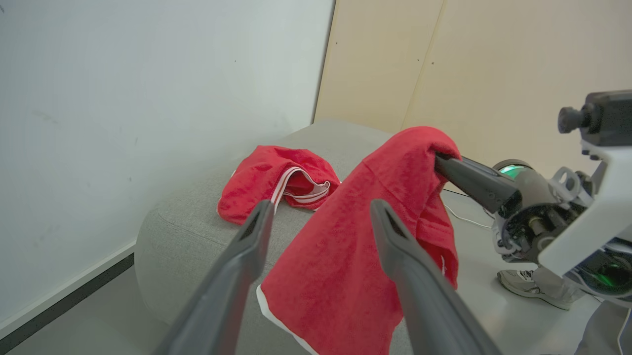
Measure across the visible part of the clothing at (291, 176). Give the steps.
Real span ~ 19.8 cm
Endpoints: (223, 190), (332, 169)
Span in the image = sqrt((332 - 223)**2 + (190 - 169)**2) = 111 px
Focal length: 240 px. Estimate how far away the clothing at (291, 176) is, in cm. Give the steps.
Distance = focal length * real span / span in the image = 240 * 19.8 / 111 = 42.8 cm
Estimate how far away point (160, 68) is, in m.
0.573
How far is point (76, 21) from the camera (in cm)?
39.3
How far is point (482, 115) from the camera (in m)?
1.293
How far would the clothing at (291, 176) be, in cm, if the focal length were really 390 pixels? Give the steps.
Distance = focal length * real span / span in the image = 390 * 19.8 / 111 = 69.6 cm
